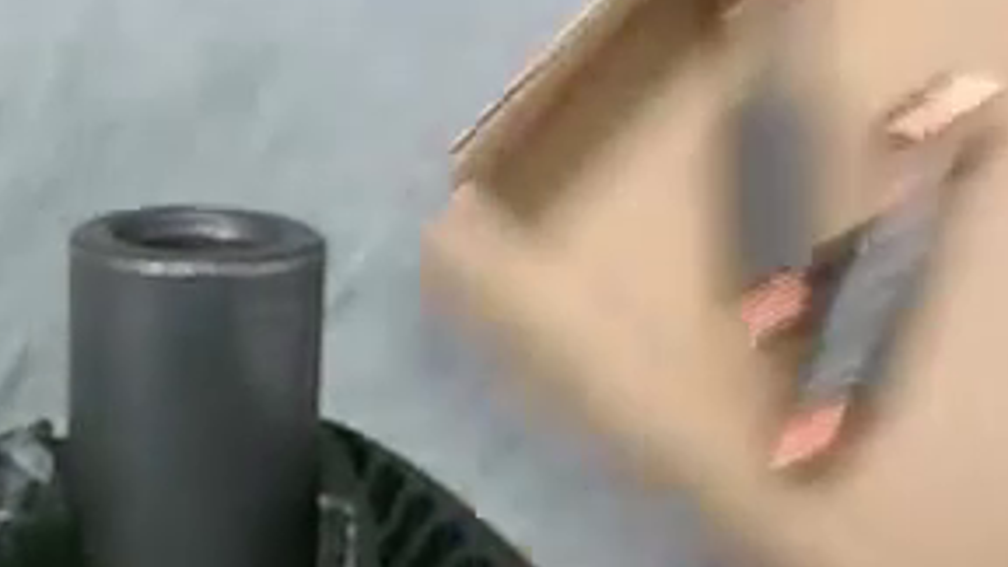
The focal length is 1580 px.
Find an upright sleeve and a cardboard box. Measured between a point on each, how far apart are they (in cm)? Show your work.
Upright sleeve: at (194, 442), depth ~ 12.0 cm
Cardboard box: at (694, 351), depth ~ 29.2 cm
Difference in the image plane ~ 8.2 cm
Depth difference = 29.2 - 12.0 = 17.2 cm
Distance = sqrt(difference in the image plane**2 + depth difference**2) = sqrt(8.2**2 + 17.2**2) = 19.1 cm
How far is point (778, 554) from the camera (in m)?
0.261
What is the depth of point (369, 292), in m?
0.292
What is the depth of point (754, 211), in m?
0.293
